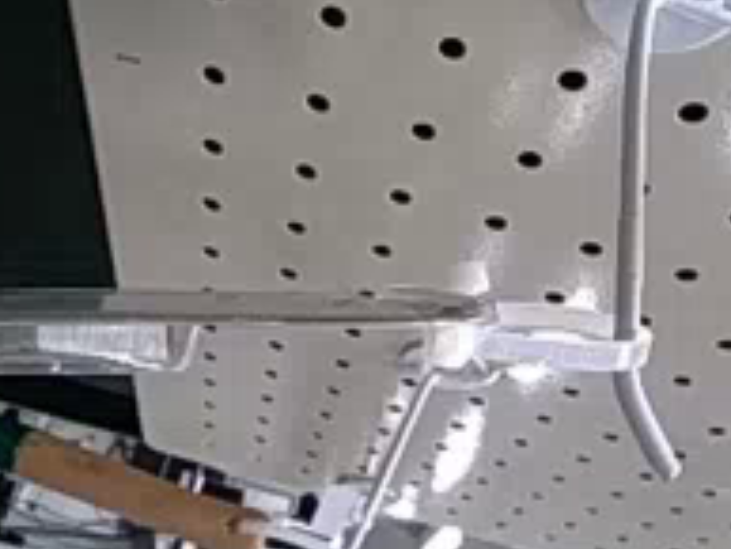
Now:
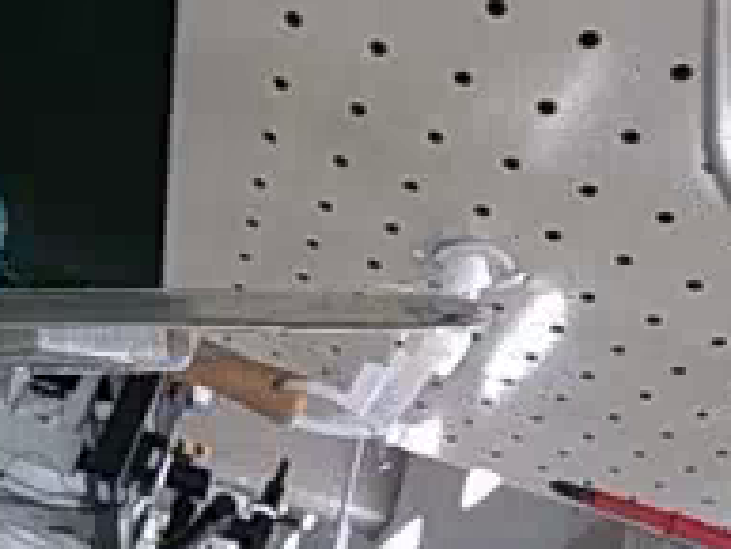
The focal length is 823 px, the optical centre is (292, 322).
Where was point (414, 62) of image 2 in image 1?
[347, 184]
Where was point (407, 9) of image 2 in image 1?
[329, 135]
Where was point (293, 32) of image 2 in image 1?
[215, 158]
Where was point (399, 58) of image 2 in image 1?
[330, 180]
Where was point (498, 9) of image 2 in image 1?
[426, 133]
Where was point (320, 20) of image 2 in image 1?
[240, 147]
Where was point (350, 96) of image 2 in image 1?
[286, 215]
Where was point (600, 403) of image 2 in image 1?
[599, 483]
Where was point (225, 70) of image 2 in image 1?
[152, 193]
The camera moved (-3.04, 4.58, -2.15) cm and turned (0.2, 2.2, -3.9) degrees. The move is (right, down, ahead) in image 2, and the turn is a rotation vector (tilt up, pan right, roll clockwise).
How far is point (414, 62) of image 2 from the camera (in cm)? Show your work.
Match in image 1: (347, 184)
Lens distortion: small
Without the rotation = (347, 184) rotated by (-0.2, -2.2, 3.9) degrees = (324, 190)
Disparity in y = 190 - 62 = 128 px
Pixels from centre = 190 - 322 = -132 px
Depth = (focal length * move down - pixels from centre * move ahead) / disparity = (823 * 4.58 - (-132) * (-2.15)) / 128 = (3769.34 - 283.8) / 128 = 3485.54 / 128 = 27.2 cm
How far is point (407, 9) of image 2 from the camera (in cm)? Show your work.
Match in image 1: (329, 135)
Lens distortion: small
Without the rotation = (329, 135) rotated by (-0.2, -2.2, 3.9) degrees = (310, 140)
Disparity in y = 140 - 9 = 131 px
Pixels from centre = 140 - 322 = -182 px
Depth = (focal length * move down - pixels from centre * move ahead) / disparity = (823 * 4.58 - (-182) * (-2.15)) / 131 = (3769.34 - 391.3) / 131 = 3378.04 / 131 = 25.8 cm
